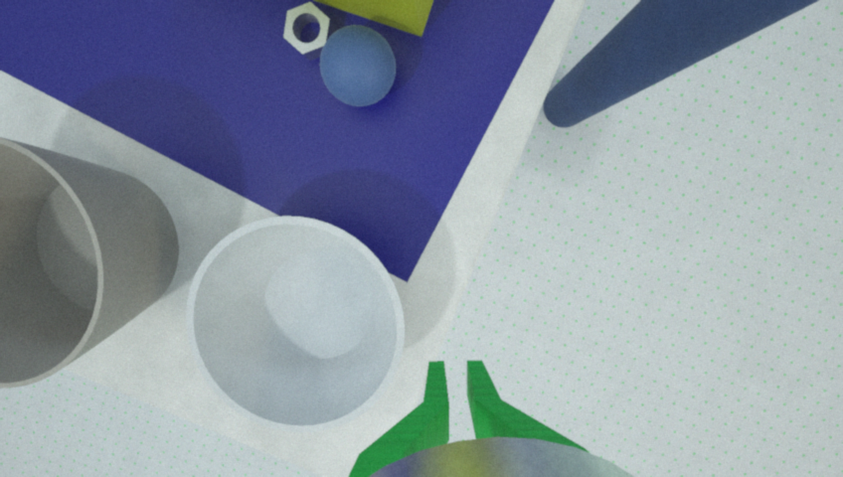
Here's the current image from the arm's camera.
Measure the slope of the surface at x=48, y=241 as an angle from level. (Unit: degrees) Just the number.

0

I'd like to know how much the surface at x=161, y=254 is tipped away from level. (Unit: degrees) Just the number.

79

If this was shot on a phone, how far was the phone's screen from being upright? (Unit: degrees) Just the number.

82

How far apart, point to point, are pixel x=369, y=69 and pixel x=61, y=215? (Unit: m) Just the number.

0.238

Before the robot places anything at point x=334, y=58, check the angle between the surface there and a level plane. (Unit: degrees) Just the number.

24

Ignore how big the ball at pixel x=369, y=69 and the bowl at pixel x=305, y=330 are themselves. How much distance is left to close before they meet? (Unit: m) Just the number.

0.070

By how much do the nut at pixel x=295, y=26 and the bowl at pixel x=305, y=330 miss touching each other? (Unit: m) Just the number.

0.100

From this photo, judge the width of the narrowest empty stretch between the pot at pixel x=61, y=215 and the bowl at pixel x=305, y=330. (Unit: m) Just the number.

0.030

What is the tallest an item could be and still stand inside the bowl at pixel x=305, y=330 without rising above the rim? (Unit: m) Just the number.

0.042

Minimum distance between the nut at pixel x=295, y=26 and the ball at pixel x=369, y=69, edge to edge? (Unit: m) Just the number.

0.006

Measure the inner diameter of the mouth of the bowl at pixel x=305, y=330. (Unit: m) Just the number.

0.116

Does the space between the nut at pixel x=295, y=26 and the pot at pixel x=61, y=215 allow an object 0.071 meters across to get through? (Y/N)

Y

